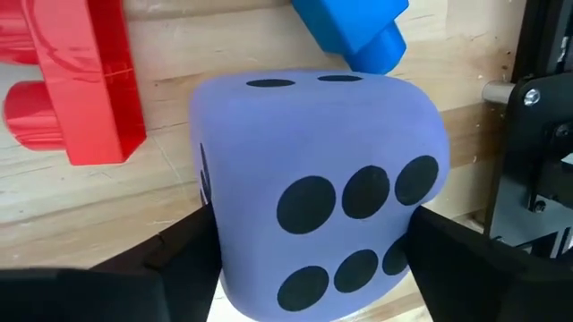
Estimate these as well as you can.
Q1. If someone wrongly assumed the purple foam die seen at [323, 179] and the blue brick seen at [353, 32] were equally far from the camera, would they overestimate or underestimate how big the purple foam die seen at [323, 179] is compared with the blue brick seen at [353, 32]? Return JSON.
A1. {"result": "overestimate"}

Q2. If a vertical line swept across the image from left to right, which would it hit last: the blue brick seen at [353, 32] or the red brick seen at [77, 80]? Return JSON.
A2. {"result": "the blue brick"}

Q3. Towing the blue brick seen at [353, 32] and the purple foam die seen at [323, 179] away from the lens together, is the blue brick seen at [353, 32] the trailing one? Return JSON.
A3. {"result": "no"}

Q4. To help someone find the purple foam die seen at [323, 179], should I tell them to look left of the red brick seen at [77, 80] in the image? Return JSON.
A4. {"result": "no"}

